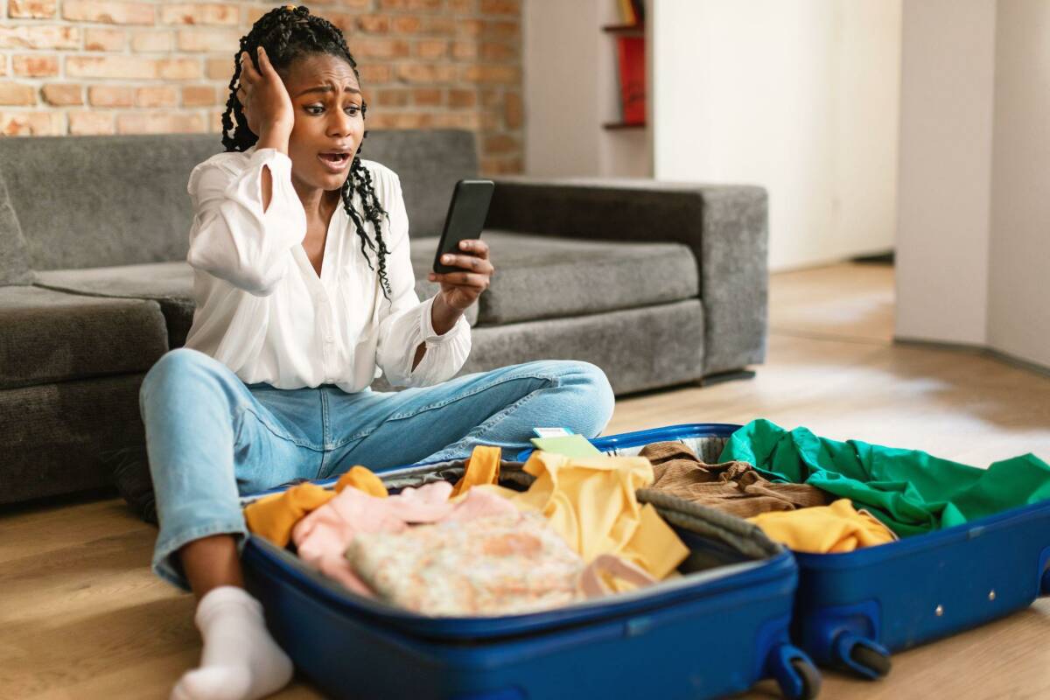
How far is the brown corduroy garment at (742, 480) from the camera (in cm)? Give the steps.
Endpoints: (644, 446), (824, 504)
Real size ≈ 28.1 cm
Apparent size = √((824 − 644)² + (504 − 446)²) = 189 px
Focal length ≈ 1230 px
Depth = focal length × real size ÷ apparent size = 1230 × 28.1 ÷ 189 = 182.9 cm
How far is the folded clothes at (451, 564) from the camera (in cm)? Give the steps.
Endpoints: (362, 582), (578, 555)
Real size ≈ 24.3 cm
Apparent size = √((578 − 362)² + (582 − 555)²) = 218 px
Depth = focal length × real size ÷ apparent size = 1230 × 24.3 ÷ 218 = 137.1 cm
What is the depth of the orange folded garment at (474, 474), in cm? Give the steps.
Endpoints: (481, 445), (458, 496)
Real size ≈ 8.2 cm
Apparent size = √((481 − 458)² + (496 − 445)²) = 56 px
Depth = focal length × real size ÷ apparent size = 1230 × 8.2 ÷ 56 = 180.1 cm
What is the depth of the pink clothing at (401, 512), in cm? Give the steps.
Endpoints: (333, 580), (490, 486)
Real size ≈ 23.1 cm
Apparent size = √((490 − 333)² + (580 − 486)²) = 183 px
Depth = focal length × real size ÷ apparent size = 1230 × 23.1 ÷ 183 = 155.3 cm
